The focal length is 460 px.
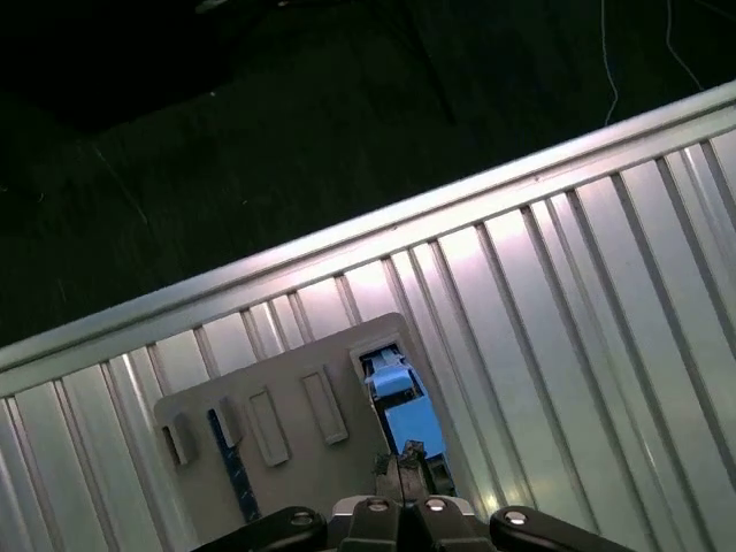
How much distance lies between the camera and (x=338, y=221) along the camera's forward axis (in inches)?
45.52

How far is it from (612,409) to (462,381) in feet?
0.40

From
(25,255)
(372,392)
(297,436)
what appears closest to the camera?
(372,392)

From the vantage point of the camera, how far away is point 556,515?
355mm

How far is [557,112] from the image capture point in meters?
1.18

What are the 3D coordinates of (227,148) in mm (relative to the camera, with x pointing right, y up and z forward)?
(-365, 342, 1173)

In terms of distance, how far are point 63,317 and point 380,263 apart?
3.667 feet

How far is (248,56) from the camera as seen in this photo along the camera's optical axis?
3.889 ft

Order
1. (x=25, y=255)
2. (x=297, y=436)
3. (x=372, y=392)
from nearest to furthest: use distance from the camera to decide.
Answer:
1. (x=372, y=392)
2. (x=297, y=436)
3. (x=25, y=255)

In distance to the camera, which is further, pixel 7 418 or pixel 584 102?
pixel 584 102

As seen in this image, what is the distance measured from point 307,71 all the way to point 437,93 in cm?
34.4

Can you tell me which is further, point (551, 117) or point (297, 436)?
point (551, 117)

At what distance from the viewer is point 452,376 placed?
1.179ft

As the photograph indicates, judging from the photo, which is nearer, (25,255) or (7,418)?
(7,418)

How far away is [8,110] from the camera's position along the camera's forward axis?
3.810 ft

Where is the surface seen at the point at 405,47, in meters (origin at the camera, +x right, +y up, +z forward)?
(0.097, 0.613, 1.188)

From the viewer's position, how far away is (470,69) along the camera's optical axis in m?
1.19

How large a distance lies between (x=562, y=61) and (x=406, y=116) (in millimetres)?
443

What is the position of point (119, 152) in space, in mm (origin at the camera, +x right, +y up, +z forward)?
(-647, 334, 1169)

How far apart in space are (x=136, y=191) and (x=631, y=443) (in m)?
1.20

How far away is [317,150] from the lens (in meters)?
1.17

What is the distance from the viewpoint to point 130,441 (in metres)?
0.35

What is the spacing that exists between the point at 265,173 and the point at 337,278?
882mm
